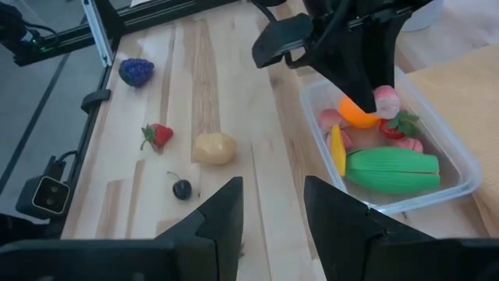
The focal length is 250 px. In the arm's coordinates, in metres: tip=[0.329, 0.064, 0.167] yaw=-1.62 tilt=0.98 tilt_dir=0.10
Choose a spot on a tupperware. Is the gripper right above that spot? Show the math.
Tupperware: pixel (457, 154)
Where the gripper would land: (298, 261)
Error right in the image ~ 0.154 m
Error up in the image ~ 0.076 m
Image right, in the arm's axes = (cos(yaw), sin(yaw)) = (cos(-1.62), sin(-1.62)) = (-0.049, -0.999)
Image up, in the arm's axes = (-sin(yaw), cos(yaw)) = (0.999, -0.049)
Move = error right * image right + error up * image up = 0.154 * (-0.049, -0.999) + 0.076 * (0.999, -0.049) = (0.068, -0.158) m
Target = tip + move = (0.329, 0.064) + (0.068, -0.158) = (0.397, -0.094) m
Length of the move = sqrt(0.068**2 + (-0.158)**2) = 0.172 m
Lined up (within 0.02 m)? 0.172 >= 0.02, so no
